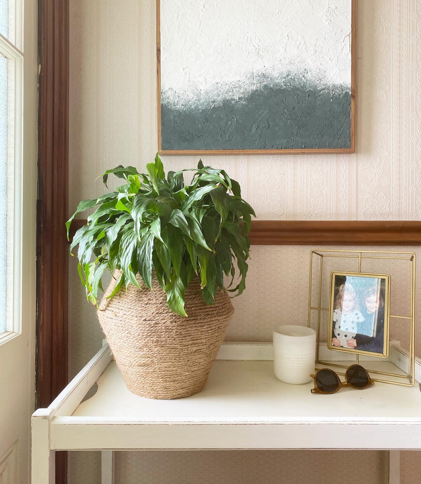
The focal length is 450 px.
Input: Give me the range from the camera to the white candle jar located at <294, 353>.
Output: Looks like 86.3 centimeters.
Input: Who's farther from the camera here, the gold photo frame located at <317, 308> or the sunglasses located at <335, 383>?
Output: The gold photo frame sits farther back.
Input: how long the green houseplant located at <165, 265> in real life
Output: I make the green houseplant located at <165, 265> about 41.2 centimeters.
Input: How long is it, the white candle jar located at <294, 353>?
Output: I'd put the white candle jar located at <294, 353> at 11.4 centimeters.
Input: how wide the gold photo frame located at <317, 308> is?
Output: 23.3 centimeters wide.
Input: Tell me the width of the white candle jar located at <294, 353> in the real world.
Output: Probably around 8.1 centimeters.
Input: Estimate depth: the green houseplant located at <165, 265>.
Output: Roughly 71.3 centimeters from the viewpoint.
